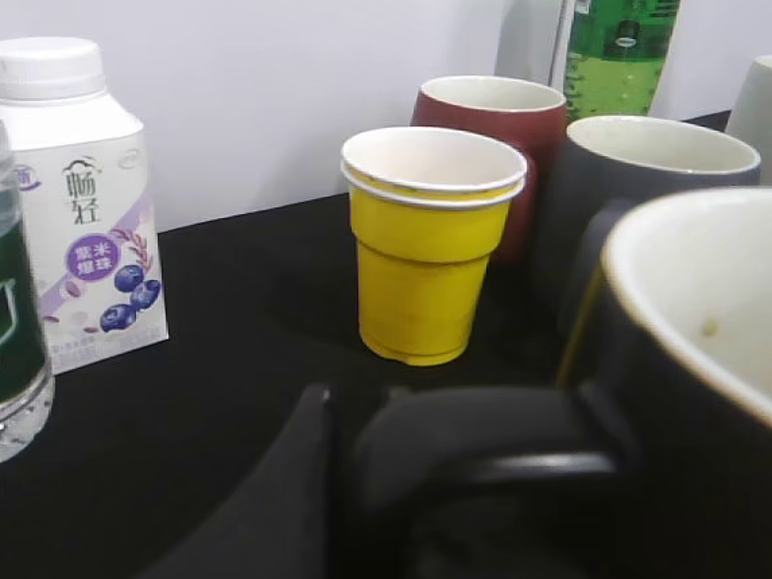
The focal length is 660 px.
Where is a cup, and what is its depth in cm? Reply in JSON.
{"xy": [431, 190], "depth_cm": 23.7}
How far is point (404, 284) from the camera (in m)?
0.26
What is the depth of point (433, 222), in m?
0.24
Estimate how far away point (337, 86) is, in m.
0.42
